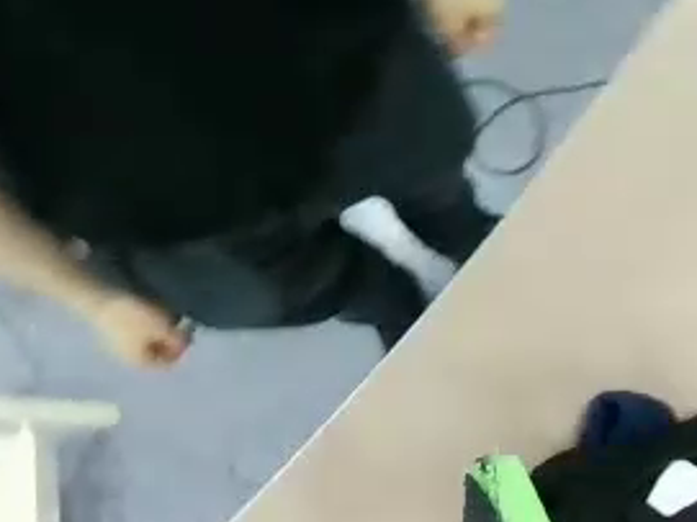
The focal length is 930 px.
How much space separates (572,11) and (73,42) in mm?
1221

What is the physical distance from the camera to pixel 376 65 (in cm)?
64.1

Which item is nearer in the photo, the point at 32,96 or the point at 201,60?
the point at 32,96

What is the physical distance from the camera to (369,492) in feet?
1.874

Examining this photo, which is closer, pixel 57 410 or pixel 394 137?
pixel 394 137

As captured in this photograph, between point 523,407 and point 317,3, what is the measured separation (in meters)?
0.272

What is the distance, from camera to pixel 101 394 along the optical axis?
165.2 cm

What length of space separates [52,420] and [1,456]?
109 millimetres

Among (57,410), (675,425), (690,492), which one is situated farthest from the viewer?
(57,410)

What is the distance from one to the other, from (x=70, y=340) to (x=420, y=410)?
1.261m

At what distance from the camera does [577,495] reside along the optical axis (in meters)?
0.451

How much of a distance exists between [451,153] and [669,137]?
0.277 metres

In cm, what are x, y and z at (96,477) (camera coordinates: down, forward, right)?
(39.9, 162.1, -44.7)

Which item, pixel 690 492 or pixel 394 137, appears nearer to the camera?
pixel 690 492

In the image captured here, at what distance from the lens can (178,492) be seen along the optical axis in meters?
1.560

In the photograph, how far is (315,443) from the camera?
0.588m

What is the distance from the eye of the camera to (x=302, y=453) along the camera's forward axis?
58.9 centimetres

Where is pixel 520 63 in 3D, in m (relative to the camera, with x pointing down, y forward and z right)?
(-0.325, 1.525, 0.295)

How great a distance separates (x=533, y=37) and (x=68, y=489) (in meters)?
1.154

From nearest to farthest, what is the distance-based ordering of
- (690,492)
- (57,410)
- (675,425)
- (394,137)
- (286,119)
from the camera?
(690,492)
(675,425)
(286,119)
(394,137)
(57,410)

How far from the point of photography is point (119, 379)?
1.645m

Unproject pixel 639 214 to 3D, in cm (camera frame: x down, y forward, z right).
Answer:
(-2.6, 54.9, 17.7)

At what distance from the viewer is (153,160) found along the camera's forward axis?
545 millimetres
